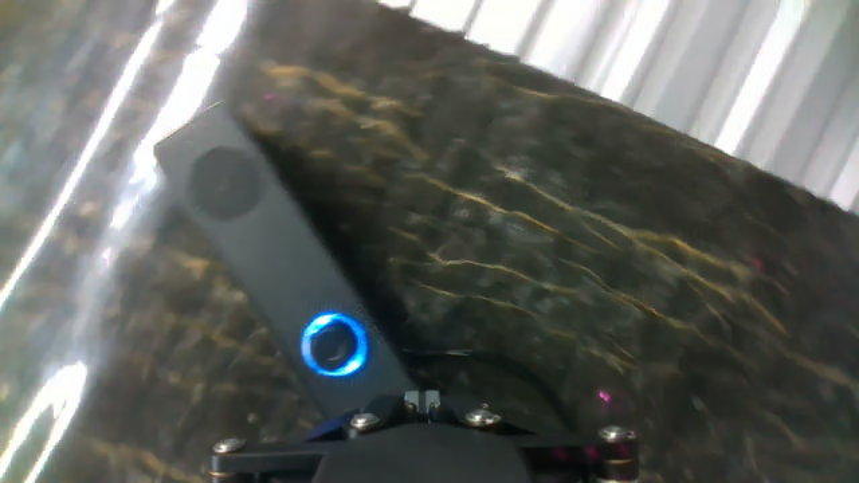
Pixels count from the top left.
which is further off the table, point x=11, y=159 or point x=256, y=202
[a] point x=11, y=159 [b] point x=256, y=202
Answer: b
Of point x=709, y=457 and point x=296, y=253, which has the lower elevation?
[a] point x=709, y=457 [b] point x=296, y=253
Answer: a
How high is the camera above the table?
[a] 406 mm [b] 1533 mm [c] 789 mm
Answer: a
